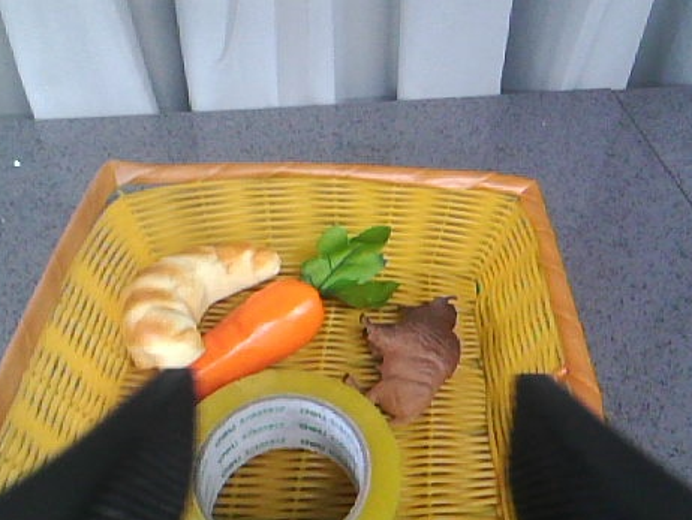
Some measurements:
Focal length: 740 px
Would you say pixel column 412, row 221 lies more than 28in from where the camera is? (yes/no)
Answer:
no
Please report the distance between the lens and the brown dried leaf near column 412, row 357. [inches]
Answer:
That's 16.5in.
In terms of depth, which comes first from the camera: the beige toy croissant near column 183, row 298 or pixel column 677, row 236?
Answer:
Should be the beige toy croissant near column 183, row 298.
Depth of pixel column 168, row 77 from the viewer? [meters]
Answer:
Estimated at 0.635m.
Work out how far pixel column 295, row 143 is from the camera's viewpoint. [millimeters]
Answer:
That's 611mm.
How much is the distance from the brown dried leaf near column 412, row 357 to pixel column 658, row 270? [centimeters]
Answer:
Approximately 21.3cm.
